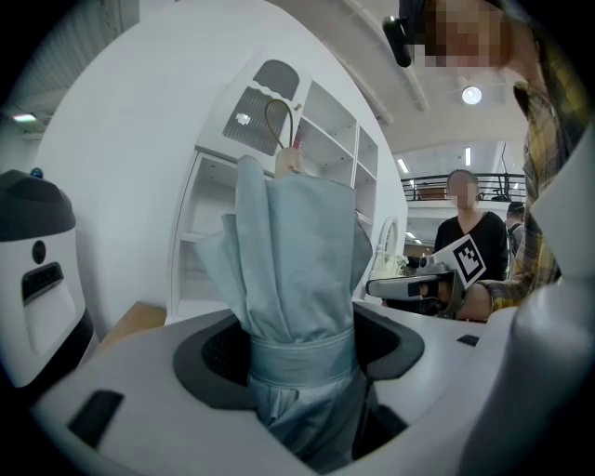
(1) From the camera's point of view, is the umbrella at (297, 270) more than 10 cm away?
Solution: No
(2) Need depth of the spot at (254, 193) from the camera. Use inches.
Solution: 3.0 in.
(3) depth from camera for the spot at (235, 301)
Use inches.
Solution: Depth: 3.1 in.
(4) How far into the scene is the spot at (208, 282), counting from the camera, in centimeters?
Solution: It's about 55.8 cm away.
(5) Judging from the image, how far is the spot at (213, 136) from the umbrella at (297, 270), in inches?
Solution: Roughly 18.3 in in a straight line.
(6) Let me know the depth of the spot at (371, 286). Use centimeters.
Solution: I'd say 18.7 cm.
